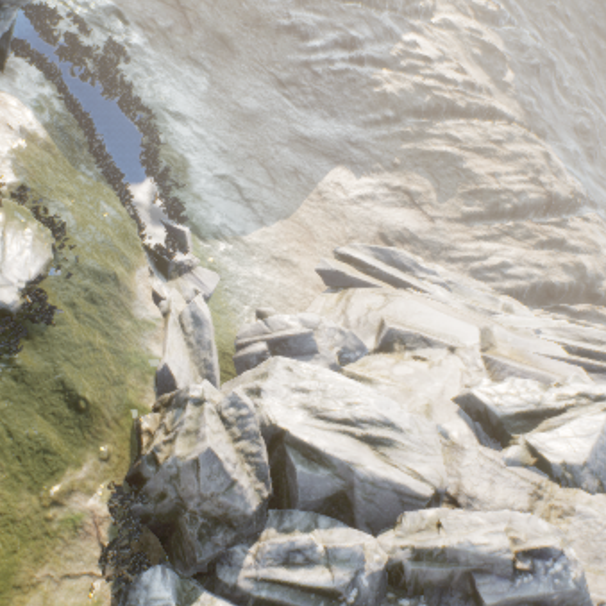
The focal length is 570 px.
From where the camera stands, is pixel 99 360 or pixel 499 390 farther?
pixel 499 390

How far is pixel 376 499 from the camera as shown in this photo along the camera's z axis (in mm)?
15395

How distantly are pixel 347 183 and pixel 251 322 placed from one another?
50.2 ft

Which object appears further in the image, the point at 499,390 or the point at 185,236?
the point at 185,236

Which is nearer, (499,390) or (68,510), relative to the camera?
(68,510)

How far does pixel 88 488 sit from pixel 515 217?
37128mm

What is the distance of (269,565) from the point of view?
1348cm

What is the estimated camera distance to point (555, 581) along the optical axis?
13.2m

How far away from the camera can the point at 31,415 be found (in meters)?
11.9

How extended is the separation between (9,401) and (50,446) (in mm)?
1249

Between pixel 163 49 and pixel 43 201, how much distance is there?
16.5 meters

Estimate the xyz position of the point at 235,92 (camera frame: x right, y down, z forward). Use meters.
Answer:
(-3.91, -12.13, 31.40)

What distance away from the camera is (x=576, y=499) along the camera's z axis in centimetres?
1685

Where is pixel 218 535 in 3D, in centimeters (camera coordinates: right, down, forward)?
(-193, 514, 1343)

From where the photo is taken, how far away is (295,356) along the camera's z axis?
69.6 feet

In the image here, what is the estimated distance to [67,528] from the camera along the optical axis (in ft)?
37.8

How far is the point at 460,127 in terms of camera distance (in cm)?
4288

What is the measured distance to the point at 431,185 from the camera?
38.0m

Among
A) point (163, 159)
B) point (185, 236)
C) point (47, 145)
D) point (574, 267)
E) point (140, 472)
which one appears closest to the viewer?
point (140, 472)

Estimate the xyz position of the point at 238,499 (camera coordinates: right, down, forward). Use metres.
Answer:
(-1.48, 4.32, 13.29)

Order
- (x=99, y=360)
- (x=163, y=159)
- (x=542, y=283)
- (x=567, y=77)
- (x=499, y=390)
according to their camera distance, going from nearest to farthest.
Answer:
(x=99, y=360)
(x=499, y=390)
(x=163, y=159)
(x=542, y=283)
(x=567, y=77)

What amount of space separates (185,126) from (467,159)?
22565 millimetres

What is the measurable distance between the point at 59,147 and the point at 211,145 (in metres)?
10.6
